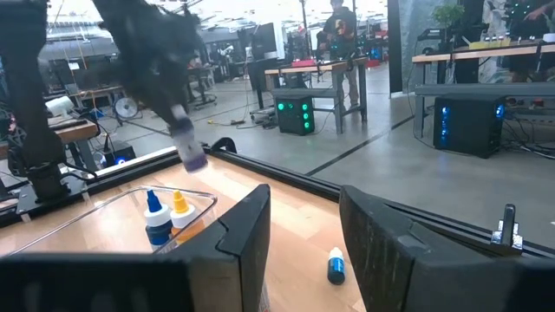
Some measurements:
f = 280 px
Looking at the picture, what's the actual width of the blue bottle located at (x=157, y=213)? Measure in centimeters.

2.7 cm

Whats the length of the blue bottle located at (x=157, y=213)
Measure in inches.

2.3 in

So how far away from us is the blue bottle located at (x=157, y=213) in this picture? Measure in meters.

0.312 m

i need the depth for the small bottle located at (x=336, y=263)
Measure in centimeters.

31.0 cm

